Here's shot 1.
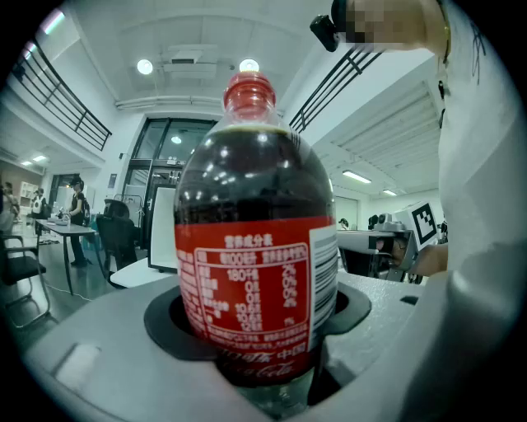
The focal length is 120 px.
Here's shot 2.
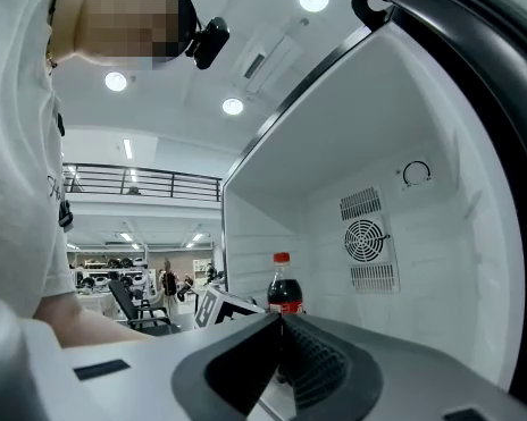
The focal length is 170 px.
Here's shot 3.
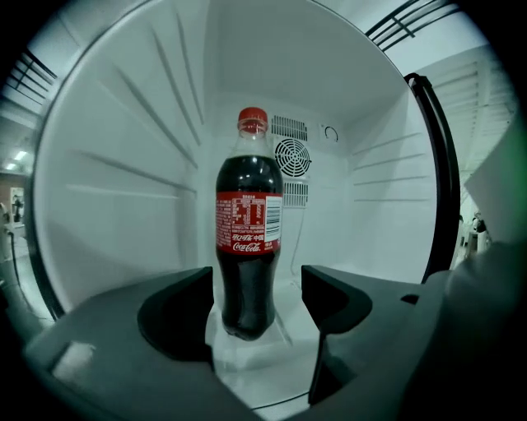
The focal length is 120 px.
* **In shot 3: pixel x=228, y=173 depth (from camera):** 10 centimetres
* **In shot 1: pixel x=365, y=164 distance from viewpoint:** 263 centimetres
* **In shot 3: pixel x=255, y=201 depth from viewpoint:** 9 centimetres
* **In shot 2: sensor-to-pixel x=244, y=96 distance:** 359 centimetres
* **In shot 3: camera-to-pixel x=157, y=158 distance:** 7 centimetres
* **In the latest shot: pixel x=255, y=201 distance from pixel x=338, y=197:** 28 centimetres
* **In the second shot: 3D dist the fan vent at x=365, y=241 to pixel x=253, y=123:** 478 centimetres
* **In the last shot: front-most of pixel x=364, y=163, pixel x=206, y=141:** pixel x=206, y=141
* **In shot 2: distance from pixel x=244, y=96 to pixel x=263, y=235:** 417 centimetres
